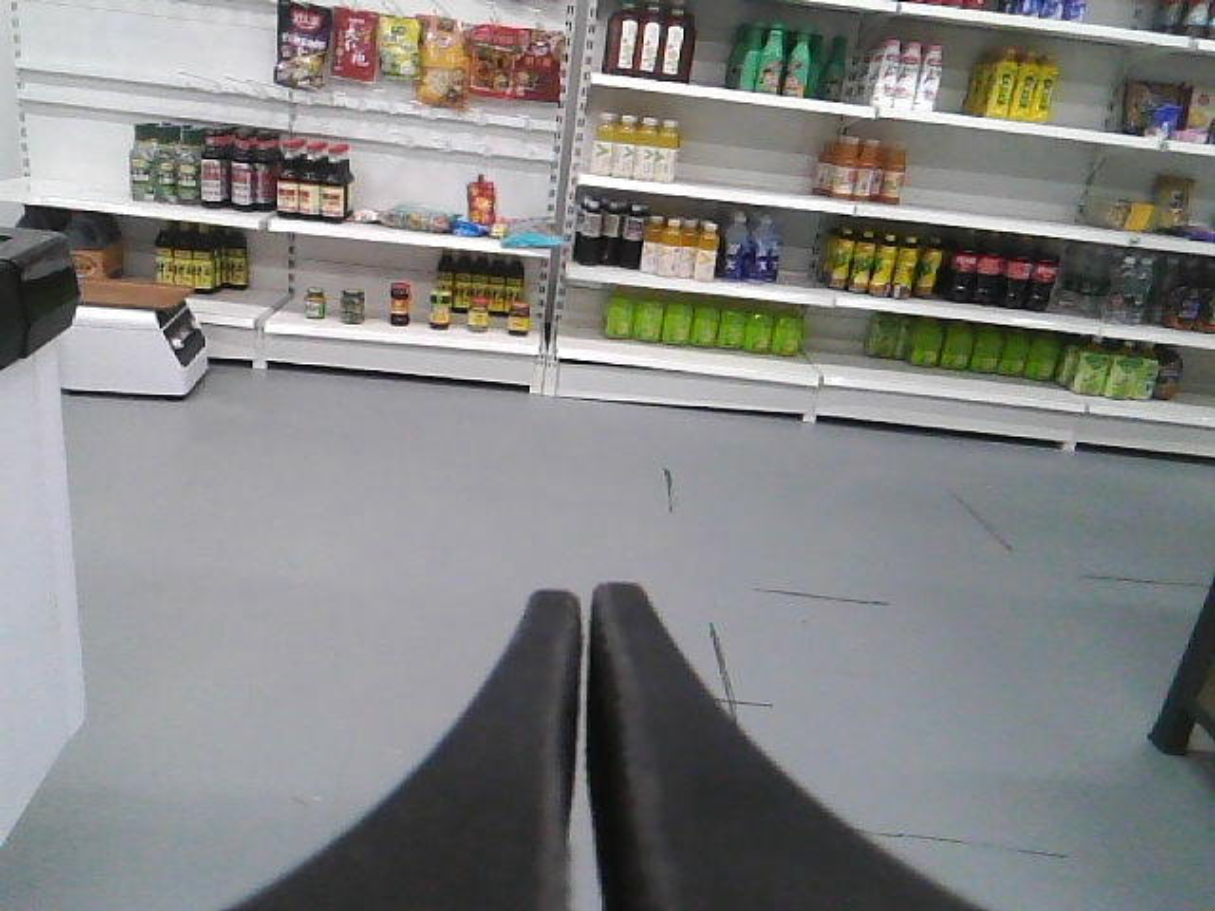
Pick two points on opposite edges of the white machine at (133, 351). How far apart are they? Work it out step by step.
Physical span ≈ 26.0 cm
Opposite edges: (131, 394), (137, 303)
Span in pixels = sqrt((137 - 131)^2 + (394 - 303)^2) = 91 px
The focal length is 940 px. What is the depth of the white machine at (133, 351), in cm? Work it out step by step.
Depth = focal length * physical span / span in pixels = 940 * 26.0 / 91 = 268.6 cm
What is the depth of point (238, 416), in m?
2.60
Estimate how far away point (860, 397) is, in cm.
311.9
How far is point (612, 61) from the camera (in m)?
2.86
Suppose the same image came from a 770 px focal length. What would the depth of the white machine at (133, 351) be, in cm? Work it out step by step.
Depth = focal length * physical span / span in pixels = 770 * 26.0 / 91 = 220.0 cm
